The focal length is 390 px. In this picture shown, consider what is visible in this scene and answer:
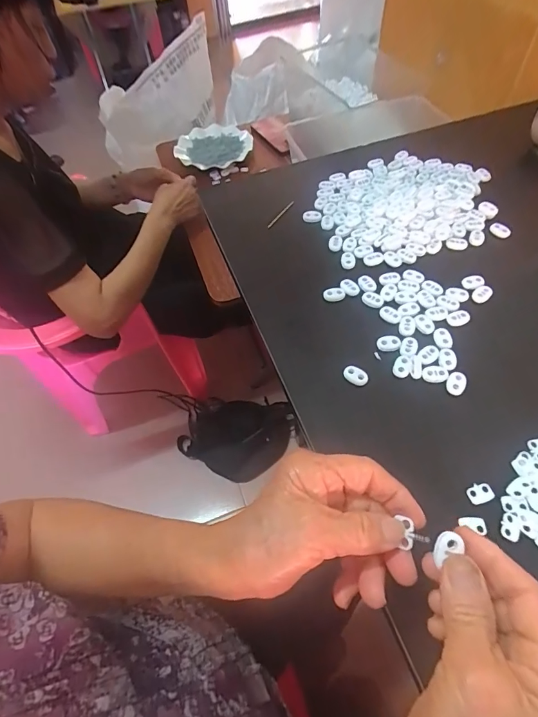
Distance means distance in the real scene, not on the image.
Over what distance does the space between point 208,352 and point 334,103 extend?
70.7 cm

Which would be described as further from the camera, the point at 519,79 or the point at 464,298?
the point at 519,79

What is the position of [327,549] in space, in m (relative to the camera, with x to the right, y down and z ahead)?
(0.032, 0.103, 0.211)

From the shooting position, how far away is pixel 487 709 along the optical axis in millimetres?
161

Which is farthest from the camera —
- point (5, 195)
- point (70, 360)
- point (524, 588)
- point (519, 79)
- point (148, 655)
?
point (70, 360)

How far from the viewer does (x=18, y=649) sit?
0.219 m

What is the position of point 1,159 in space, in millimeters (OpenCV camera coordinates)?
(-422, -314, 619)

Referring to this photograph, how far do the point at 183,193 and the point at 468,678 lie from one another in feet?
2.587

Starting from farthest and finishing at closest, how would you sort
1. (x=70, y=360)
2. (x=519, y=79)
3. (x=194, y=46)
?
(x=194, y=46)
(x=70, y=360)
(x=519, y=79)

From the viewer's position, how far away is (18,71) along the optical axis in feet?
1.939

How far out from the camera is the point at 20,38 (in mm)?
582

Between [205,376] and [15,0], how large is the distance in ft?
2.689

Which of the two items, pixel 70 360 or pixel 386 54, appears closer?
pixel 70 360

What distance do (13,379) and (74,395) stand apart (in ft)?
4.000

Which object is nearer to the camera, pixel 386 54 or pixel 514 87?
pixel 514 87

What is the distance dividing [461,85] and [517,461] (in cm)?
87.6

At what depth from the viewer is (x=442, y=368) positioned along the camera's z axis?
14.03 inches

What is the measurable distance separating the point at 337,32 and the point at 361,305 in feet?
4.497

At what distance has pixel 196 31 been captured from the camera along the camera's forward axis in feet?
3.878

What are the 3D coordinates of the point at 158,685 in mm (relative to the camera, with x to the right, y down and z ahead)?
(-76, 225, 270)

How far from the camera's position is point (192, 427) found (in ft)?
3.758

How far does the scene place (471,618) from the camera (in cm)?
19.2

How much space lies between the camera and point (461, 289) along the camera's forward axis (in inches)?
15.95
